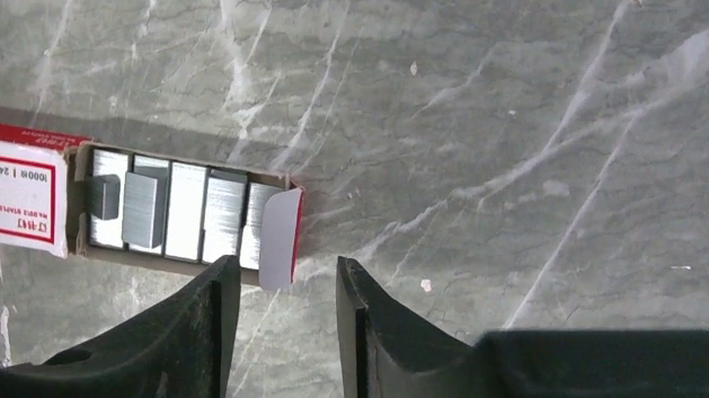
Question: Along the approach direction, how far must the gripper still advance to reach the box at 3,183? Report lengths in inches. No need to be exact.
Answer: 1 inch

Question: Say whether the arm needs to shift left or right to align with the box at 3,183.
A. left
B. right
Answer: A

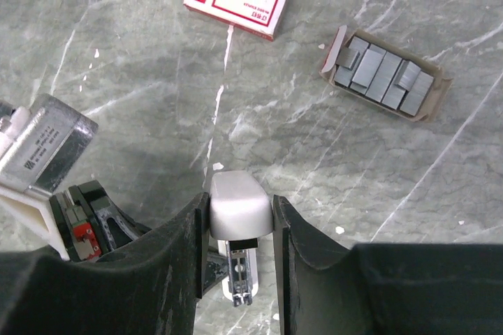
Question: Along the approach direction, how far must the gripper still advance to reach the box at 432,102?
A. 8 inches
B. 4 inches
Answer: B

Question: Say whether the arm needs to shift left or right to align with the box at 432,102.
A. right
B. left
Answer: A

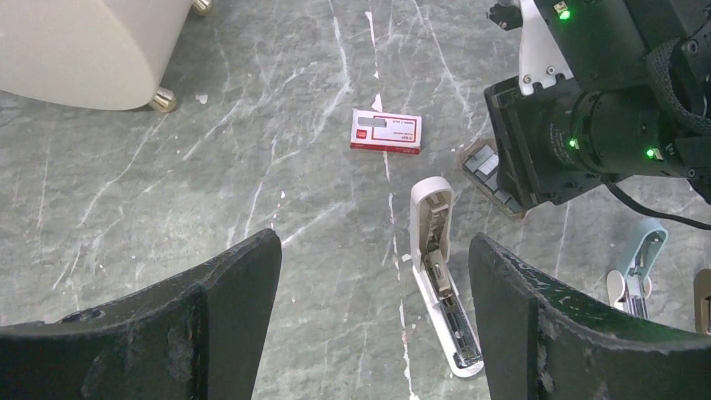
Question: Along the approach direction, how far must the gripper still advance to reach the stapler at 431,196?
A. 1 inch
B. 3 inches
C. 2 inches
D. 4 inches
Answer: D

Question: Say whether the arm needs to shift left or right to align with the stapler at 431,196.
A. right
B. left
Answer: A

